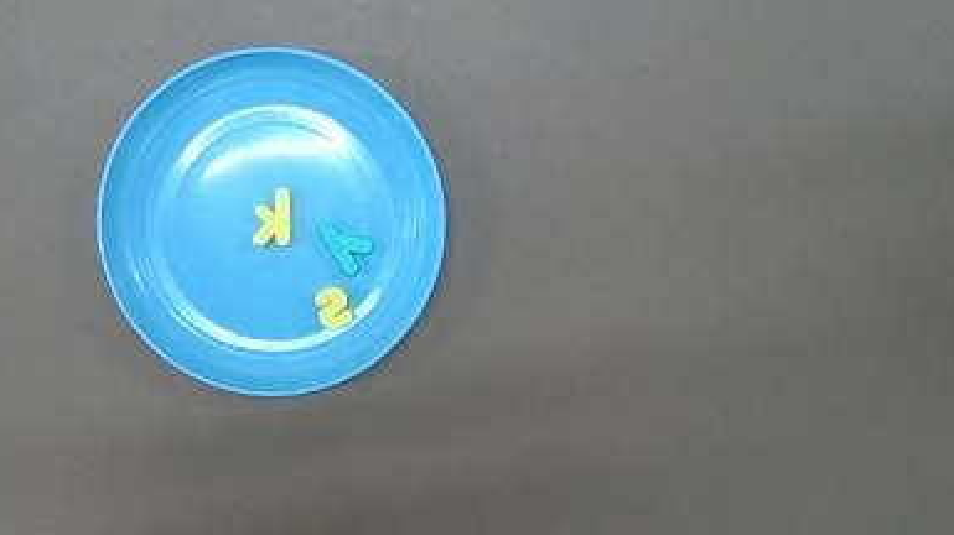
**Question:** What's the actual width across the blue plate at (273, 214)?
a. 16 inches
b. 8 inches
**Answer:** b.

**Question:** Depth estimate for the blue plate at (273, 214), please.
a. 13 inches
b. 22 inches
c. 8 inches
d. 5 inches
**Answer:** b.

